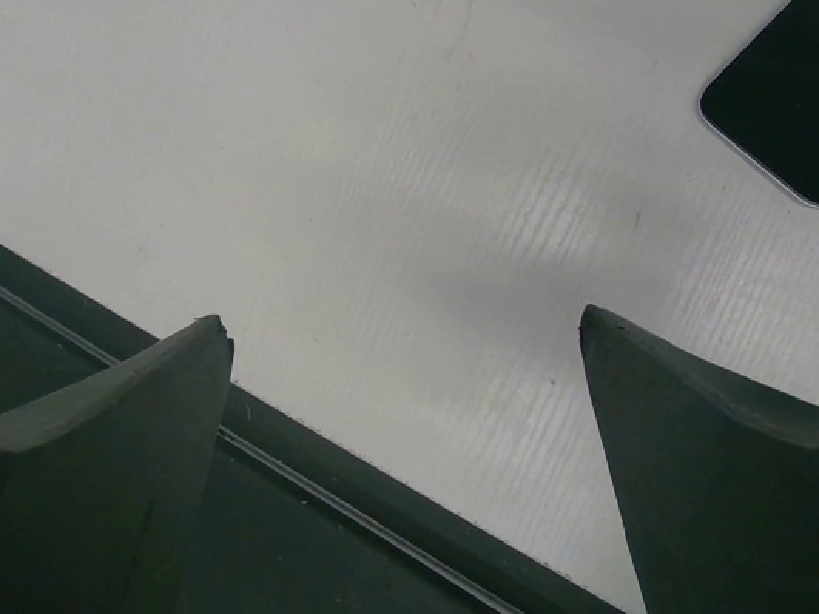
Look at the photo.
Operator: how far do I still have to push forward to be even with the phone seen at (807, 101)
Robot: About 0.116 m
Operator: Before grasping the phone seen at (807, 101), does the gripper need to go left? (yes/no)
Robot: No
